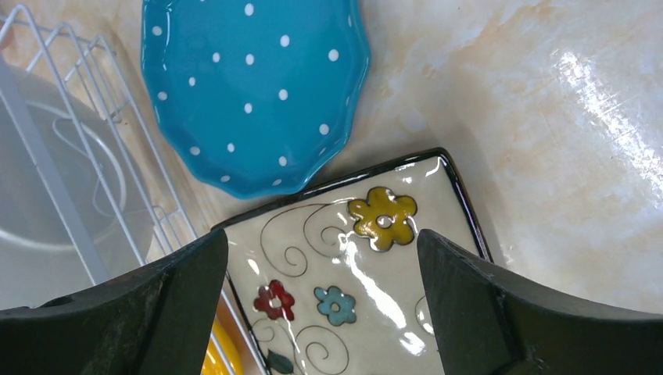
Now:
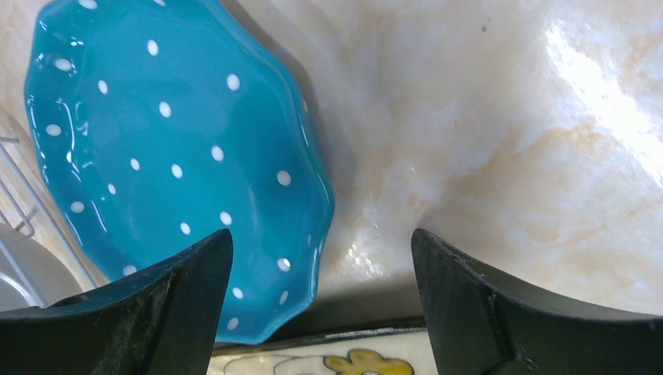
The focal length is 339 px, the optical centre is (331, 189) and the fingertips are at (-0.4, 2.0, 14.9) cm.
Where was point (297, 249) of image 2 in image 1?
[336, 114]
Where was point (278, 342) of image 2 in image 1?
[312, 189]
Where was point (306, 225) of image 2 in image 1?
[344, 91]
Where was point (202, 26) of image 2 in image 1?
out of view
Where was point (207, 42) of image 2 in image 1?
out of view
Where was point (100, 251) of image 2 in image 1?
[174, 131]
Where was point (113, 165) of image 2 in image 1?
[198, 59]
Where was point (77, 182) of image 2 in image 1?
[165, 75]
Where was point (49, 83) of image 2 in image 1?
out of view
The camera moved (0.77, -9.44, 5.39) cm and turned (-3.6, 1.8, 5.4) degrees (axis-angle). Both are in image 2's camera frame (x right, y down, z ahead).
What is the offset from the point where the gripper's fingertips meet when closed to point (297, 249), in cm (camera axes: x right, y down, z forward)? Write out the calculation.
In image 1: (336, 114)
Lens distortion: small
Corrected for the turn = (336, 114) rotated by (3.6, -1.8, -5.4) degrees = (317, 92)
Parallax in y = 92 − 249 = -157 px
Pixels from centre = 92 − 189 = -97 px
Depth = (focal length × move down − pixels from centre × move ahead) / parallax = (339 × (-9.44) − (-97) × 5.39) / (-157) = (-3200.16 − (-522.83)) / (-157) = -2677.33 / (-157) = 17.1 cm
Right of the camera = (x − centre x) × depth / focal length = (297 − 331) × 17.1 / 339 = -1.7 cm
Down from the camera = (y − centre y) × depth / focal length = (249 − 189) × 17.1 / 339 = 3.0 cm
From the fingertips = (right, down, depth) − fingertips = (-1.7, 3.0, 17.1) − (-0.4, 2.0, 14.9) = (-1.3, 1.0, 2.2) cm
Would closing now pinch that exact spot? no
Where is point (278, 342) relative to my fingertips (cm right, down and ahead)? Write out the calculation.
In image 1: (312, 189)
Lens distortion: small
Corrected for the turn = (312, 189) rotated by (3.6, -1.8, -5.4) degrees = (300, 170)
Parallax in y = 170 − 342 = -172 px
Pixels from centre = 170 − 189 = -19 px
Depth = (focal length × move down − pixels from centre × move ahead) / parallax = (339 × (-9.44) − (-19) × 5.39) / (-172) = (-3200.16 − (-102.41)) / (-172) = -3097.75 / (-172) = 18.0 cm
Right of the camera = (x − centre x) × depth / focal length = (278 − 331) × 18.0 / 339 = -2.8 cm
Down from the camera = (y − centre y) × depth / focal length = (342 − 189) × 18.0 / 339 = 8.1 cm
From the fingertips = (right, down, depth) − fingertips = (-2.8, 8.1, 18.0) − (-0.4, 2.0, 14.9) = (-2.4, 6.1, 3.1) cm
Would closing now pinch that exact spot? no
